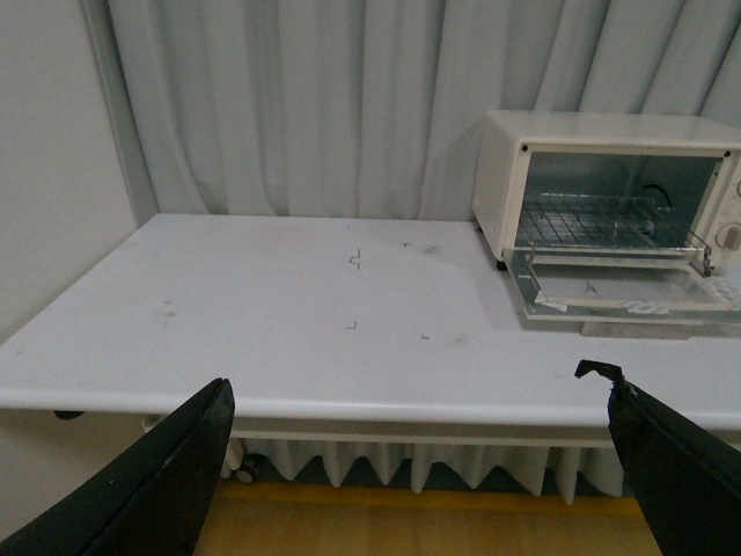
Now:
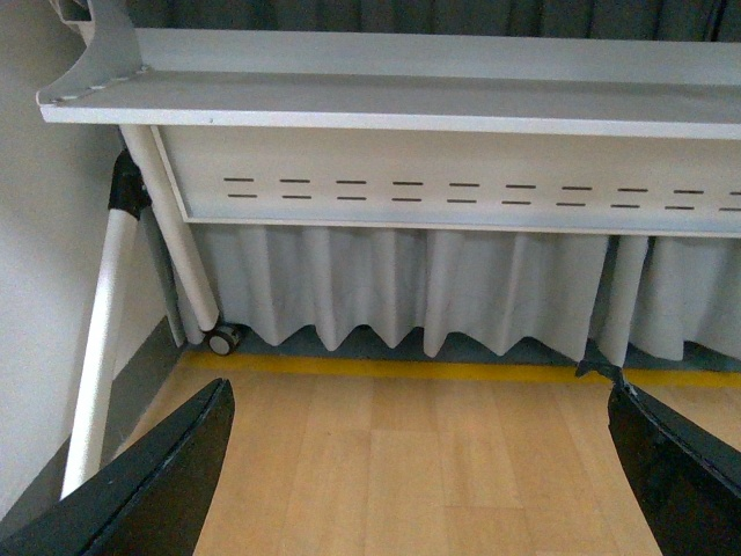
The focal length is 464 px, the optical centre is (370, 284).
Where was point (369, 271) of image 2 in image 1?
hidden
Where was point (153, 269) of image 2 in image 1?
hidden
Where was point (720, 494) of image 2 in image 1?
on the gripper
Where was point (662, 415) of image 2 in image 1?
on the gripper
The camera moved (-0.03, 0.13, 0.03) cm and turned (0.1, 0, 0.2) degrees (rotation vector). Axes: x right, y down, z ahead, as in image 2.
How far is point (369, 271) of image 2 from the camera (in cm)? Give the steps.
In image 1: hidden, so can't triangulate
Depth by eye: about 89.1 cm
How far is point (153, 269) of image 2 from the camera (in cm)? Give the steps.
In image 1: hidden, so can't triangulate
Depth by eye: about 88.1 cm
